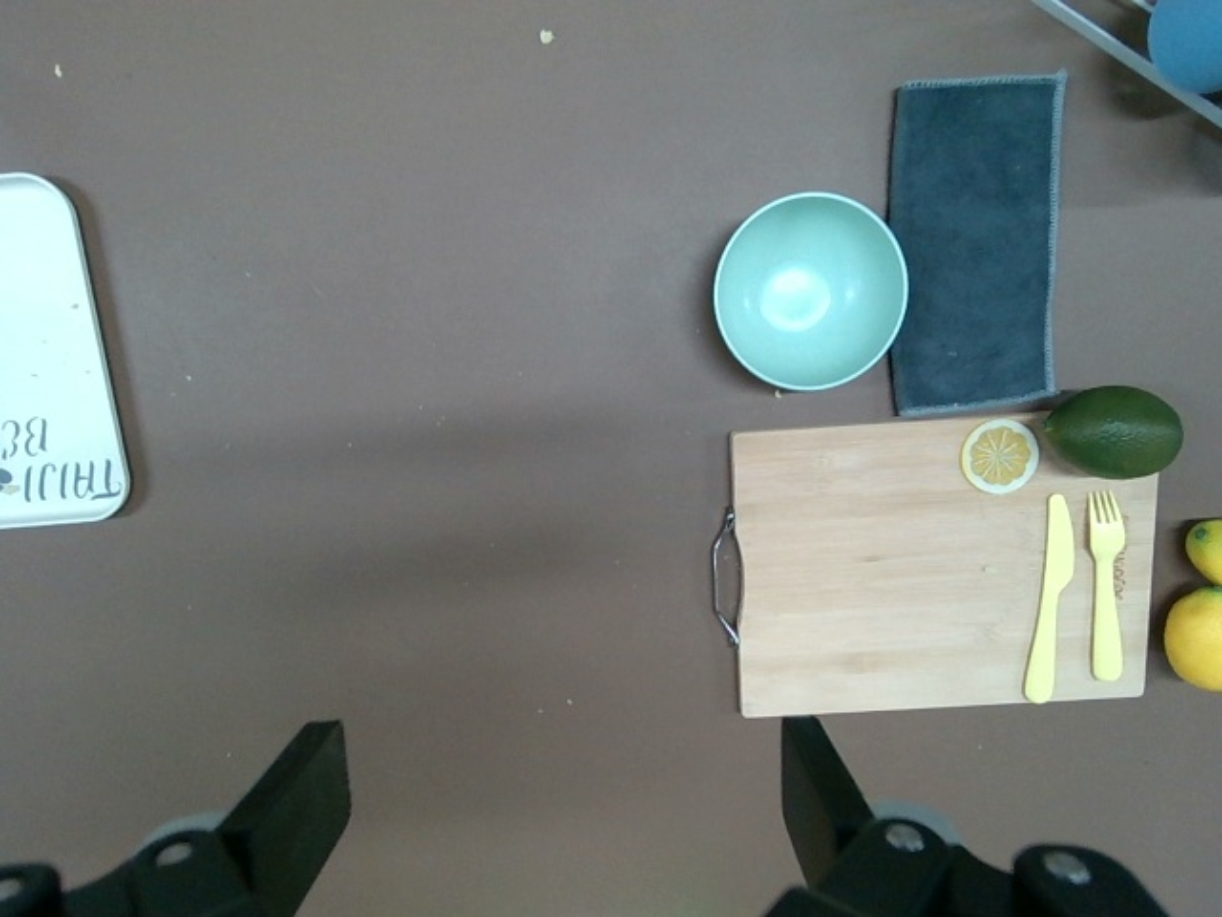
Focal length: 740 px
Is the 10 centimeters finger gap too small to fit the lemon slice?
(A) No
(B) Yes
(A)
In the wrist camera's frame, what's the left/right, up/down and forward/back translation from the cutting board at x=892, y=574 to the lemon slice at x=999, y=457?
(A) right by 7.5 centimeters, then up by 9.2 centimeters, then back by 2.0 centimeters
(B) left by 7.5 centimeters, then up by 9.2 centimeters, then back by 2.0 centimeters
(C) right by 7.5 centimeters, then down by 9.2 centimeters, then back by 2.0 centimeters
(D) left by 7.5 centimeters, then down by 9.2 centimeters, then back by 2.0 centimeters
(A)
